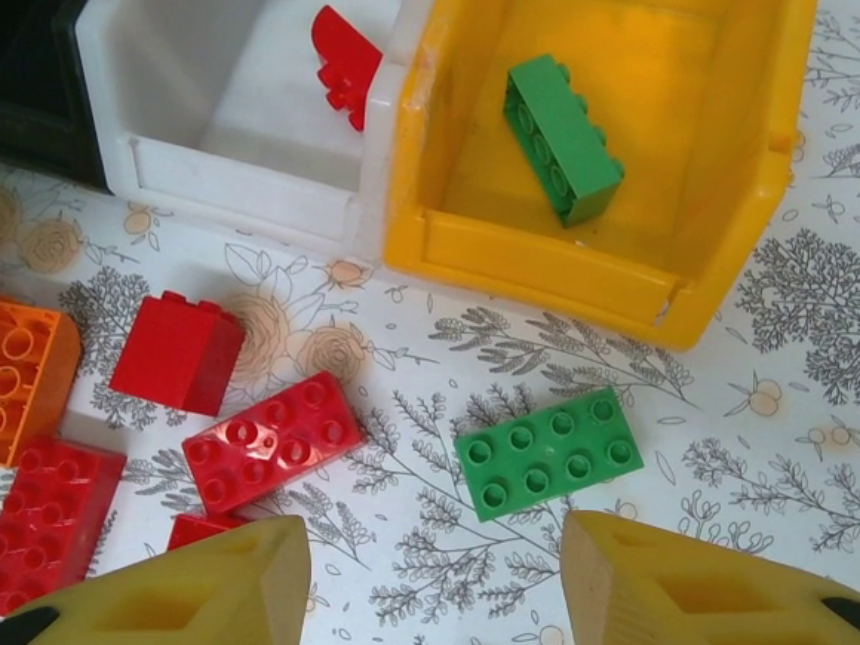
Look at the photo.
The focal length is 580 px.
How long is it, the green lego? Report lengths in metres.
0.063
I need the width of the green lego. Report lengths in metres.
0.031
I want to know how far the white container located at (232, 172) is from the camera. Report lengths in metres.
0.222
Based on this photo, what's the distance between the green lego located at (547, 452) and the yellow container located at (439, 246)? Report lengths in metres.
0.085
